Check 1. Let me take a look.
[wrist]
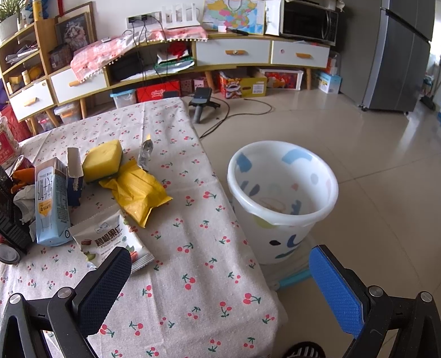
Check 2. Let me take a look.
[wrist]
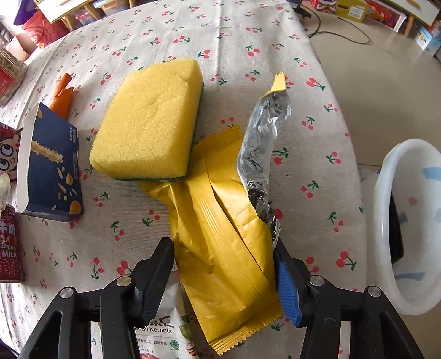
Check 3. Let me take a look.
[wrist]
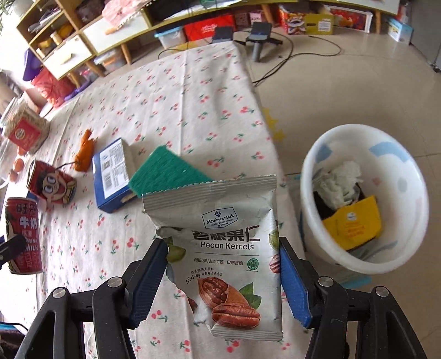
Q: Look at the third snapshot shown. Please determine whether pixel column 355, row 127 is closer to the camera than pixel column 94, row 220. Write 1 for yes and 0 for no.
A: 1
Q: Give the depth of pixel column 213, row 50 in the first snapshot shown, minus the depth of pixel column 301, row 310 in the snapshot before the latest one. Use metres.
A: 1.043 m.
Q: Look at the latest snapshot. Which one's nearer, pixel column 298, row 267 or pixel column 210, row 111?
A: Pixel column 298, row 267.
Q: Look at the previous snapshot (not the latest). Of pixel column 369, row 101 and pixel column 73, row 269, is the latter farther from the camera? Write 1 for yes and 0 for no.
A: 0
